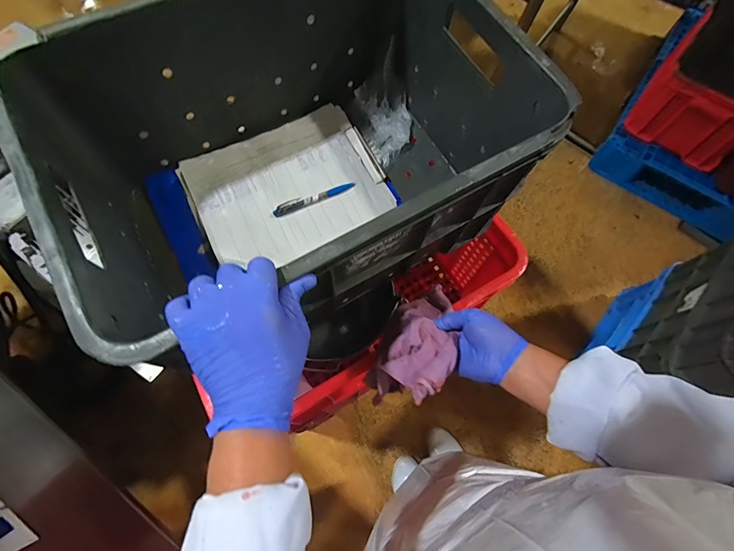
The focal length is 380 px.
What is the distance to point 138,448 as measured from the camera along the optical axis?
42.73 inches

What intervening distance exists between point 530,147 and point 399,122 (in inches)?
12.27

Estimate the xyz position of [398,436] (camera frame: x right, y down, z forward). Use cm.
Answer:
(9.5, 49.1, 115.4)

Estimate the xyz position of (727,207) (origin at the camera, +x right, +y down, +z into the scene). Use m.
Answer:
(1.207, -0.228, 1.271)

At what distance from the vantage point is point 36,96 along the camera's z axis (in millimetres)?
385

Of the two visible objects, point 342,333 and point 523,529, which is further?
point 342,333

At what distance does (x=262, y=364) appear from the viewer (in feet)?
0.90

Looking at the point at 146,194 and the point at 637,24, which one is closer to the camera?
the point at 146,194

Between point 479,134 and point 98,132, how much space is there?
1.659 ft

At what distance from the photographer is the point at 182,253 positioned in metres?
0.56

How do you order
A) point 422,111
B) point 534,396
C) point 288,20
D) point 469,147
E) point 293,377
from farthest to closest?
point 422,111 > point 469,147 > point 288,20 > point 534,396 > point 293,377

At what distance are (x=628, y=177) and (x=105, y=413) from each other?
189.5 centimetres

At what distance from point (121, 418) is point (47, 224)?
980mm

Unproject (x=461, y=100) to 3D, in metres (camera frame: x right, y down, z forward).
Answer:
(0.136, -0.253, 0.547)

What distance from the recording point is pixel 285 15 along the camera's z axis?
486mm

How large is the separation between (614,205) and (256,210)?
1.39 metres

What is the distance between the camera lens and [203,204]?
0.58m

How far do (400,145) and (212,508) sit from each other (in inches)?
21.73

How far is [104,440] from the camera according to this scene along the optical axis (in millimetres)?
1049

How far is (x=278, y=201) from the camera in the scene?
1.925ft

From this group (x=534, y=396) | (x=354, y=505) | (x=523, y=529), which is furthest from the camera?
(x=354, y=505)

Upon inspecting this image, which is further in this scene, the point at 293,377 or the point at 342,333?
the point at 342,333

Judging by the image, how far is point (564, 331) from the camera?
1.24 m
